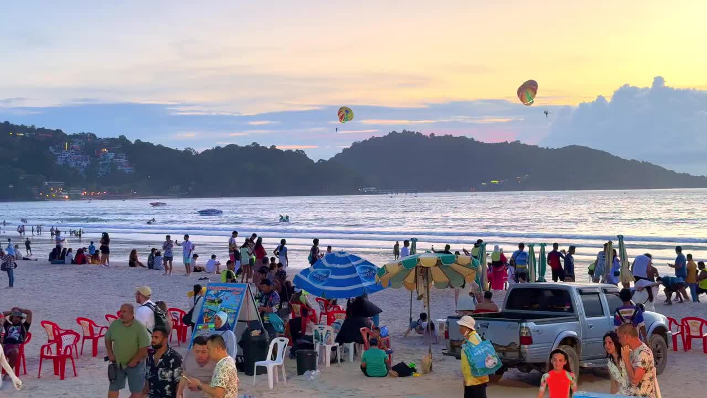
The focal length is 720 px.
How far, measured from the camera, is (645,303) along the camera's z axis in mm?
16984

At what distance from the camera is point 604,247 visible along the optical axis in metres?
21.6

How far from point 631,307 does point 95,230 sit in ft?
233

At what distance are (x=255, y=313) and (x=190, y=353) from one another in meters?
4.92

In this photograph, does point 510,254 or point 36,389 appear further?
point 510,254

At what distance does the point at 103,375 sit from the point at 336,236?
51.2 metres

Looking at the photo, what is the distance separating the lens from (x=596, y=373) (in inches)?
450

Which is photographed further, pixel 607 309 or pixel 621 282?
pixel 621 282

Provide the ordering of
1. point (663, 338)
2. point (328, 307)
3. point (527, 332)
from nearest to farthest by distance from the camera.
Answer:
1. point (527, 332)
2. point (663, 338)
3. point (328, 307)

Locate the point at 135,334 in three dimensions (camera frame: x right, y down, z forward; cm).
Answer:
(-238, 147, 788)

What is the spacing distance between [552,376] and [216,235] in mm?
58437

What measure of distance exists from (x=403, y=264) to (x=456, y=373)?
1965mm

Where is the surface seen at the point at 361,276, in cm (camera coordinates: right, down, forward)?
(14, 140, 1305)

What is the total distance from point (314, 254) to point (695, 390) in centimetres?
1655

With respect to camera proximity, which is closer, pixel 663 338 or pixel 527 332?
pixel 527 332

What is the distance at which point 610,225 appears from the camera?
76.1 m

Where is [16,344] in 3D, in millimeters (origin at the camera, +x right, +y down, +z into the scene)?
(-5082, 2189, 10906)

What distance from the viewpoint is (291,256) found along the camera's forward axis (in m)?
38.5

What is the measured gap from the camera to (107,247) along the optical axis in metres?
30.7

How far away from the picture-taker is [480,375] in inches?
310

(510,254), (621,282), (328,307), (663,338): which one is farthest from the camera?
(510,254)

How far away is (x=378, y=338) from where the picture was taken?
11.9 m

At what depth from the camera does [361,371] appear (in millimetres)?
11945
